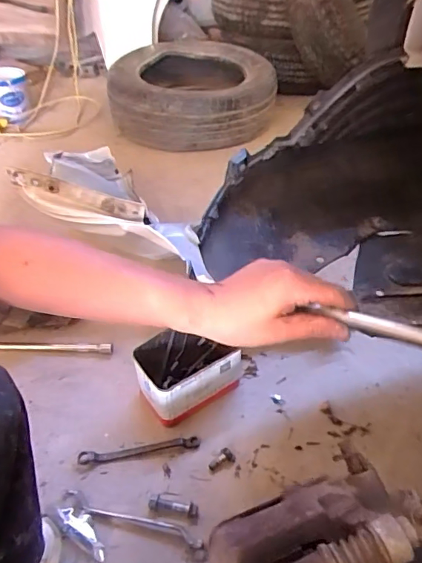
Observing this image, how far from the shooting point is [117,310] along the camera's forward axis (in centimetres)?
41.5

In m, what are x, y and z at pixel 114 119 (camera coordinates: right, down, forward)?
(-0.329, -0.552, 1.599)

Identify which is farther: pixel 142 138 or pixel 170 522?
pixel 142 138

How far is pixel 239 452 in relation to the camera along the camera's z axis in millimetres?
758

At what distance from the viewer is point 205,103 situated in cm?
144.9

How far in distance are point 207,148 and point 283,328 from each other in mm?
1265

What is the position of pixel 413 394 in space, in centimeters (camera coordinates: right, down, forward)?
(36.6, 20.5, 84.3)

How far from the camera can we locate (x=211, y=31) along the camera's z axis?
7.666 feet

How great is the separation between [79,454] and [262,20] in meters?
1.804

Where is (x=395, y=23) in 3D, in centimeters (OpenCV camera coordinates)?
(26.9, -37.5, 69.1)

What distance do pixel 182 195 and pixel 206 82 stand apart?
65.0 centimetres

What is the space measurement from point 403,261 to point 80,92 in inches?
66.91

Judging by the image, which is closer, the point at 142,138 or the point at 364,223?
the point at 364,223

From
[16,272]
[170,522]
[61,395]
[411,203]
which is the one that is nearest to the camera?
[16,272]

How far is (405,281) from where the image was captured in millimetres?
651

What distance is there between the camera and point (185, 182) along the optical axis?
1.435 meters

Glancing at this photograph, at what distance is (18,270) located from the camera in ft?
1.353

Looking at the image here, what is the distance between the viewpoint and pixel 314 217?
72.8cm

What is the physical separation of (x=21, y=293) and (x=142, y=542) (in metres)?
0.438

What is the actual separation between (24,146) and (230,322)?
4.764 ft

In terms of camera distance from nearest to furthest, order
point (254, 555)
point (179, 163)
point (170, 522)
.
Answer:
point (254, 555) < point (170, 522) < point (179, 163)

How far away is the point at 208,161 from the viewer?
150.9 cm
